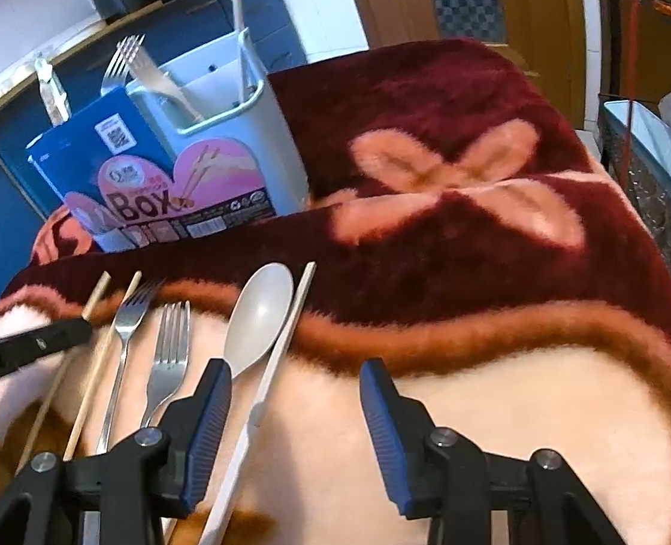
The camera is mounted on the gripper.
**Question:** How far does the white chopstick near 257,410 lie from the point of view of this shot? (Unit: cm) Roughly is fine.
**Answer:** Somewhere near 14 centimetres.

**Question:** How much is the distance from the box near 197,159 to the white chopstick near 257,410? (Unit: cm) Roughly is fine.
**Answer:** Best guess: 14 centimetres.

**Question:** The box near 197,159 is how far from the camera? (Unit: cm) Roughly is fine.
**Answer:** Looks like 19 centimetres.

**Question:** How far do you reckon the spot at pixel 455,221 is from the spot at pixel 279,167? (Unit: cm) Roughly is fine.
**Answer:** I'd say 11 centimetres.

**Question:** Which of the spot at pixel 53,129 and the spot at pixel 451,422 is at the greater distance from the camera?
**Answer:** It's the spot at pixel 53,129.

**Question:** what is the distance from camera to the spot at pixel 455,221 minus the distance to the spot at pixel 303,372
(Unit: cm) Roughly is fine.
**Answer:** by 3 centimetres

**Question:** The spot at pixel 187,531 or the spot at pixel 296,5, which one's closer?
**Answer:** The spot at pixel 187,531 is nearer.

